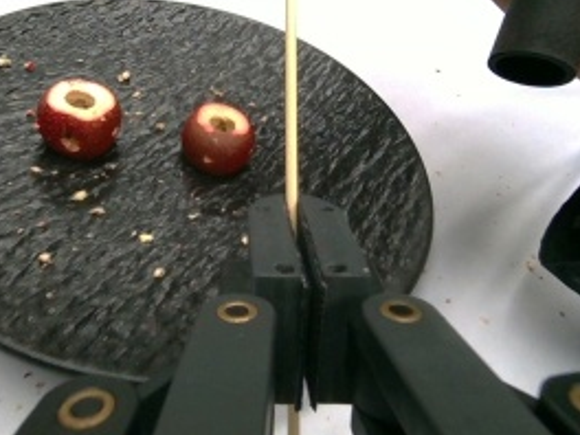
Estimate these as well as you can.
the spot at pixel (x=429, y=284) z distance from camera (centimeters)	19.9
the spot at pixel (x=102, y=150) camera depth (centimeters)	17.7
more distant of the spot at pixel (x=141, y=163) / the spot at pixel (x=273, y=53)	spot at pixel (x=273, y=53)
